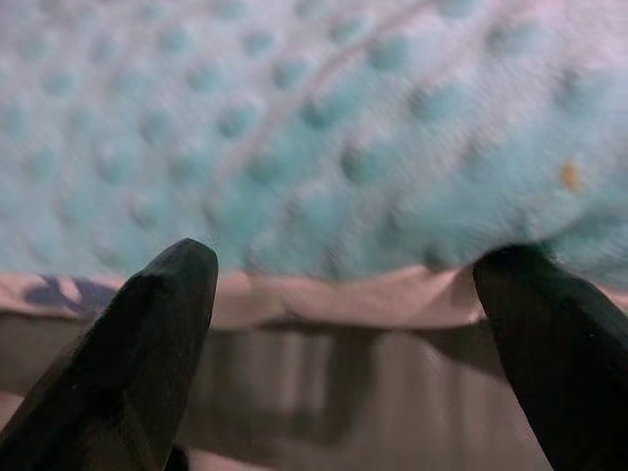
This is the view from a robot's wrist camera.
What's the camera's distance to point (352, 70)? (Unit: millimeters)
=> Point (352, 70) sits about 91 mm away.
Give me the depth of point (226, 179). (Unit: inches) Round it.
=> 4 in.
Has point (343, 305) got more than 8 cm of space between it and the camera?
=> Yes
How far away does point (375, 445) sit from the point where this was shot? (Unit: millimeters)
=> About 191 mm from the camera.
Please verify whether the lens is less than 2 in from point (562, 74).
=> No
